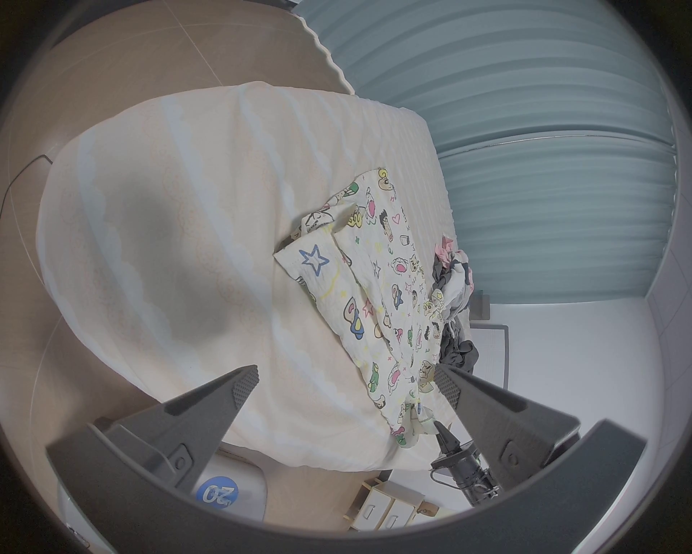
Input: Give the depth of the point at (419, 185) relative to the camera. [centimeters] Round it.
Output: 57 centimeters
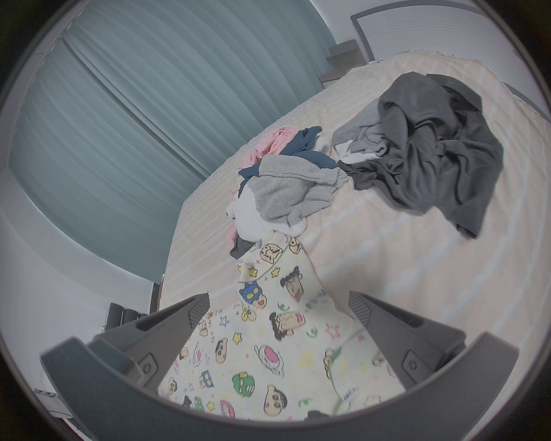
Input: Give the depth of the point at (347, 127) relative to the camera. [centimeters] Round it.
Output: 32 centimeters
